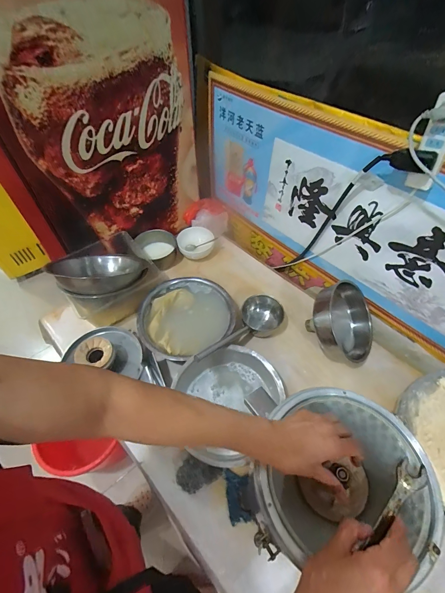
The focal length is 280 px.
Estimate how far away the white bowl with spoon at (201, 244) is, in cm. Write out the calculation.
Edges: (176, 241), (216, 241)
Real size across the line of sight ≈ 17.6 cm
Apparent size = 216 - 176 = 40 px
Distance from the camera = focal length * real size / apparent size = 280 * 17.6 / 40 = 123.2 cm
